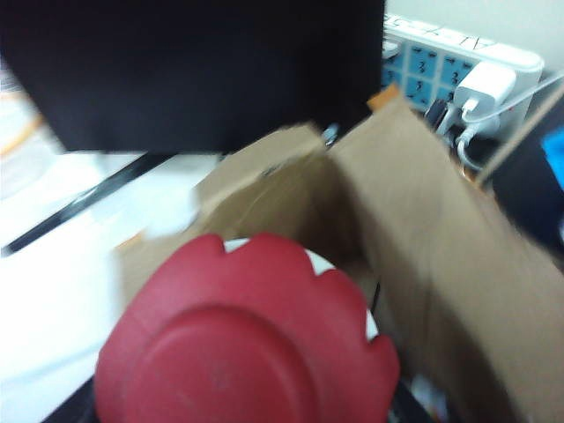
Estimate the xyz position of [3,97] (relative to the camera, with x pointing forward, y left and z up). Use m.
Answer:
(0.645, 0.457, 0.182)

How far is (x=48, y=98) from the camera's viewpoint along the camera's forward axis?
15.63 inches

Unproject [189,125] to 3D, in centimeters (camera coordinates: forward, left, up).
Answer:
(40.0, 9.8, 8.4)

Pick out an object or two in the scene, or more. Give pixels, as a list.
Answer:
- red cap (248, 338)

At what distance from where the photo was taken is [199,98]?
1.216 feet

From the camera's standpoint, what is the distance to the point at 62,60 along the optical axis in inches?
14.08

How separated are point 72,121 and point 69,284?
0.168 m

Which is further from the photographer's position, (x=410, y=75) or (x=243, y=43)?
(x=410, y=75)

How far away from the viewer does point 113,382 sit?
75mm

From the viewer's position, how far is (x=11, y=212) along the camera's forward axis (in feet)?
1.564

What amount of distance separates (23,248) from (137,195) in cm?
13.2

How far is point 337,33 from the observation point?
30.5cm

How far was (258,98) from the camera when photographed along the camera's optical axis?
36.0 centimetres

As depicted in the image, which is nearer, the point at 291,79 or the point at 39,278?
the point at 291,79

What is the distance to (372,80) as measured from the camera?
0.332 m

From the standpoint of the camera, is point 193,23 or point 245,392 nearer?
point 245,392

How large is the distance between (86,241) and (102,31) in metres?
0.220

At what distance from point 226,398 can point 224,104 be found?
335 mm
